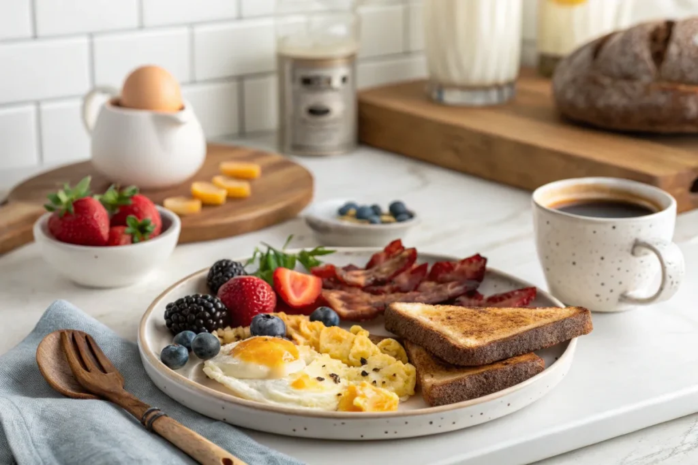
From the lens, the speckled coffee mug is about 102.3 cm away.
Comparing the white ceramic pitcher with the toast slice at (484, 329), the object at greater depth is the white ceramic pitcher.
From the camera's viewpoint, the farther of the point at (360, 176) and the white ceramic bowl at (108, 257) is the point at (360, 176).
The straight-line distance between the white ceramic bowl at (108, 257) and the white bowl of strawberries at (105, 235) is 1.7 cm.
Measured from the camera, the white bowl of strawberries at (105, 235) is 108.3 cm away.
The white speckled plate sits 87.0 cm from the camera.
